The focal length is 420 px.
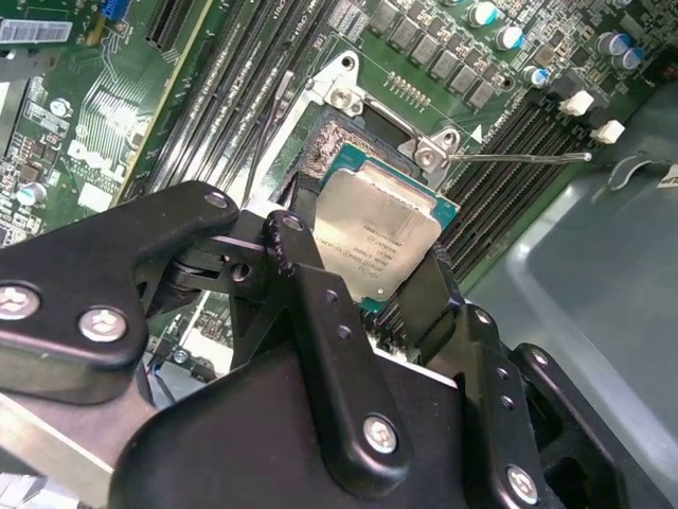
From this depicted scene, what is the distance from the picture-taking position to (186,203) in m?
0.100

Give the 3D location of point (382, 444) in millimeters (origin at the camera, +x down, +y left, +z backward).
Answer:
(29, -7, -62)

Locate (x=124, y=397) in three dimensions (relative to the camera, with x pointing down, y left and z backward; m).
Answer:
(0.022, 0.033, -0.064)

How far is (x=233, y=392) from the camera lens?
0.216ft

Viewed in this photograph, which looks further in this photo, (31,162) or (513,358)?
(31,162)

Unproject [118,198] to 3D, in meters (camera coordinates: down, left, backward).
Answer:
(-0.021, 0.086, -0.164)

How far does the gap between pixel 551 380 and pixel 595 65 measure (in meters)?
0.145

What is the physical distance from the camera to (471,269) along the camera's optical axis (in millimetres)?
221

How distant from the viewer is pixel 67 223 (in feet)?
0.669

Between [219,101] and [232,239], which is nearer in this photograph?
[232,239]

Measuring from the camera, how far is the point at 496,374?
0.095 m

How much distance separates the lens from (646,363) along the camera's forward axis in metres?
0.135

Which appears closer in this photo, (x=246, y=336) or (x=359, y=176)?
(x=246, y=336)

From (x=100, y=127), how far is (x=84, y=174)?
0.081 ft

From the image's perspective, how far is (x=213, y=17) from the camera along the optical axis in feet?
0.482

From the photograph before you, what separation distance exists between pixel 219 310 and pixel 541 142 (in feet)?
0.599

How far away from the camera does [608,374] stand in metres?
0.143

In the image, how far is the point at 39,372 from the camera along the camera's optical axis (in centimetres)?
5.6

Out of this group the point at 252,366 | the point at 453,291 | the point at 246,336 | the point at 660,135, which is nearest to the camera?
the point at 252,366

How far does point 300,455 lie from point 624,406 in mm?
122

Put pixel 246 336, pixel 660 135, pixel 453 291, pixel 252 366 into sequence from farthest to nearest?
pixel 660 135
pixel 453 291
pixel 246 336
pixel 252 366

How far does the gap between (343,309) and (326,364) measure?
1.8cm

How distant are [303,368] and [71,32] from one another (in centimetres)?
14.6
